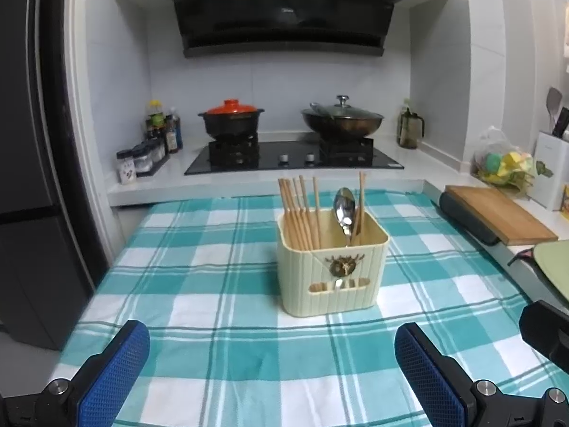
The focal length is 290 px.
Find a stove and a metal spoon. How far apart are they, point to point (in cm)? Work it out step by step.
Stove: at (294, 156), depth ≈ 103.3 cm
Metal spoon: at (343, 211), depth ≈ 48.2 cm
Difference across the image ≈ 25.6 cm
Depth difference = 103.3 − 48.2 = 55.1 cm
Straight-line distance = √(difference across the image² + depth difference²) = √(25.6² + 55.1²) = 60.8 cm
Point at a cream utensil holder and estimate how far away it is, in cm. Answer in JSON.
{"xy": [333, 275], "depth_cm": 41.0}
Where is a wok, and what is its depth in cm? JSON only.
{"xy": [342, 118], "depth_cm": 91.0}
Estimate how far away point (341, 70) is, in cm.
116.2
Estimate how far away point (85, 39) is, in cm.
58.3
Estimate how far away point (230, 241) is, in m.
0.65
